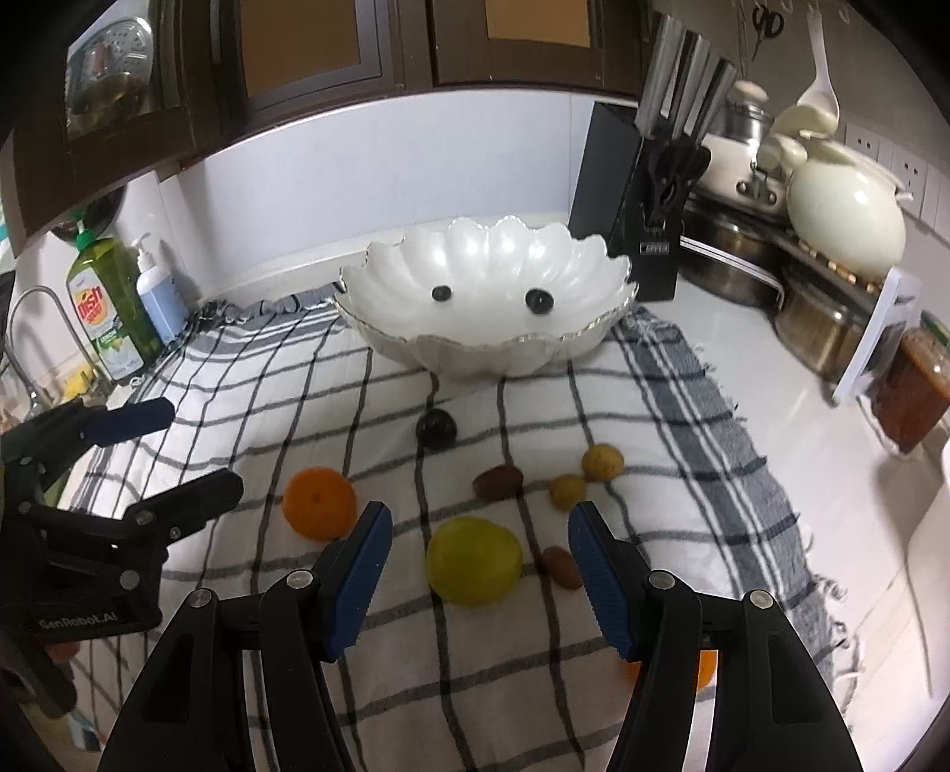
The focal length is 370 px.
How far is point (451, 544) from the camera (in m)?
0.162
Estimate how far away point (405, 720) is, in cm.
12.9
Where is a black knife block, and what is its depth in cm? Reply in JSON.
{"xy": [630, 196], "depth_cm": 30.5}
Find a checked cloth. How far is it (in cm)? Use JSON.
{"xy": [268, 369], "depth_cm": 34.1}
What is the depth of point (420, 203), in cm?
43.3
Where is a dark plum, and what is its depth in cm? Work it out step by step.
Position in the image: (437, 429)
Endpoints: (422, 416), (451, 445)
Size in the image = √((451 - 422)² + (445 - 416)²) = 41 px
True size ≈ 2.8 cm
Depth = focal length × true size / size in the image = 370 × 2.8 / 41 = 25.3 cm
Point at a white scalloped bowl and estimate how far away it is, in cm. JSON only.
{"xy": [464, 357], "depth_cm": 24.1}
